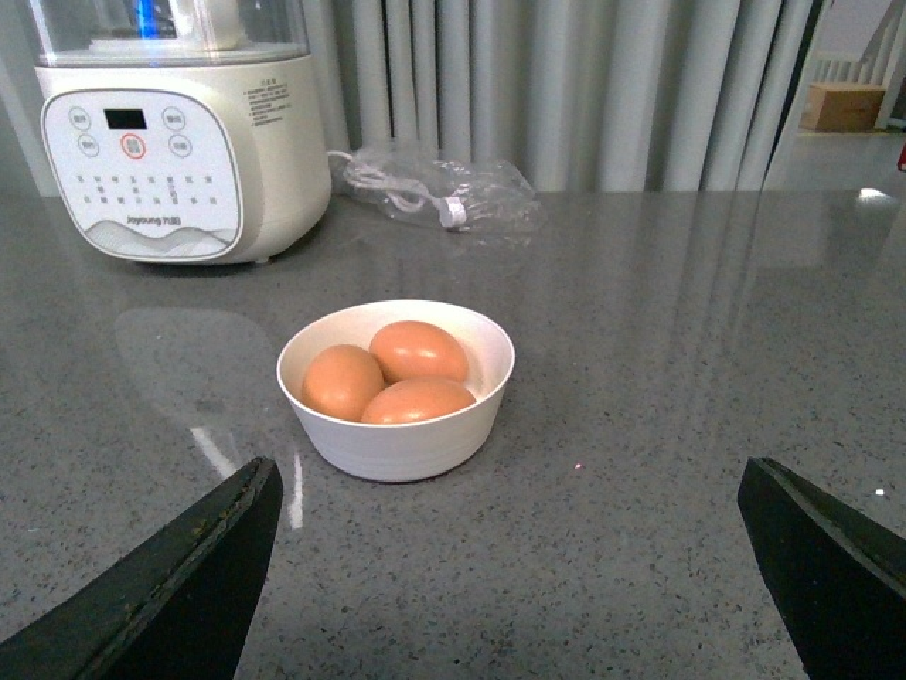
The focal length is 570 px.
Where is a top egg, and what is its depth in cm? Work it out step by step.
Pixel: (406, 347)
Opposite edges: (371, 351), (465, 351)
Size in the image = 465 - 371 = 94 px
Actual size ≈ 5.1 cm
Depth = focal length * actual size / size in the image = 570 * 5.1 / 94 = 30.9 cm
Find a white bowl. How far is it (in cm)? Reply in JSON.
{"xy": [422, 449], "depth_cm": 24.9}
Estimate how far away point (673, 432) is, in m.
0.302
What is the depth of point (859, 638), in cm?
7.4
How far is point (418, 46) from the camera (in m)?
0.627
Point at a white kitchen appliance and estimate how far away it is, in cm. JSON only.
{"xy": [180, 119], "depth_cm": 40.3}
